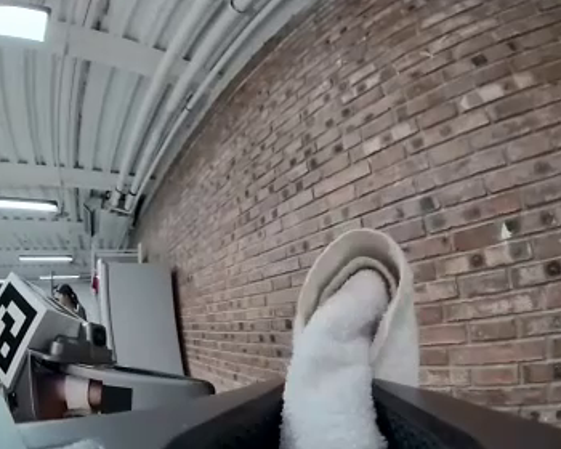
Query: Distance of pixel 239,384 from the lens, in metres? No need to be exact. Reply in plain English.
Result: Estimated at 1.2 metres.
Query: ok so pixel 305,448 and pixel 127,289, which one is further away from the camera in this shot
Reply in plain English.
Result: Pixel 127,289.
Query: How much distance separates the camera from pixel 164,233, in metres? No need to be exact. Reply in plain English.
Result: 2.4 metres from the camera.
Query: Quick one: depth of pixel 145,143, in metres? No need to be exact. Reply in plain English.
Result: Pixel 145,143 sits about 2.3 metres away.
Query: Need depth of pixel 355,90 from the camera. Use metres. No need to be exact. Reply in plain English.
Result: Around 0.8 metres.
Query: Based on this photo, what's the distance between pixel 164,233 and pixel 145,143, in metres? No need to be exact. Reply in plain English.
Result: Roughly 0.9 metres in a straight line.
